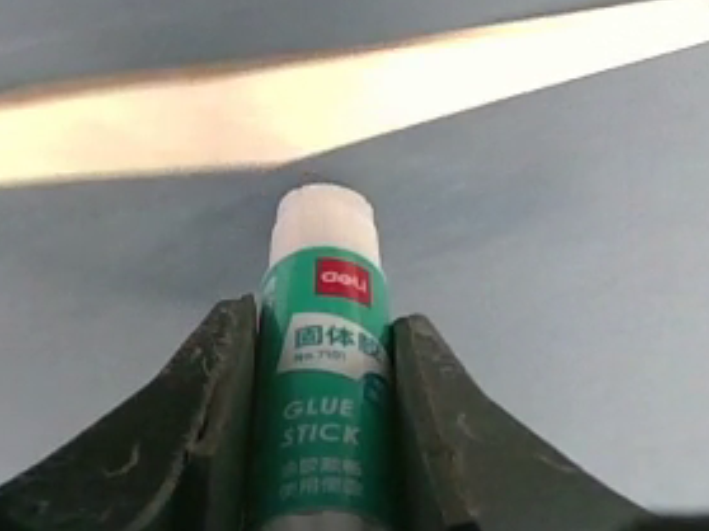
Which is further off, the spot at pixel (603, 295) or the spot at pixel (428, 341)?
(a) the spot at pixel (603, 295)
(b) the spot at pixel (428, 341)
(a)
What's the depth to the spot at pixel (102, 367)?
(a) 12 centimetres
(b) 19 centimetres
(b)
Any idea how far the spot at pixel (707, 146) is from the spot at pixel (517, 82)?
(a) 3 centimetres
(b) 1 centimetre
(c) 7 centimetres
(a)
Looking at this photo, what's the depth of the spot at pixel (54, 349)?
(a) 27 centimetres
(b) 19 centimetres
(b)
what depth is the spot at pixel (707, 146) at
(a) 16 centimetres
(b) 24 centimetres
(c) 10 centimetres
(d) 36 centimetres
(a)
Compute the depth of the spot at pixel (517, 82) in camera coordinates.
(a) 34 centimetres
(b) 16 centimetres
(b)
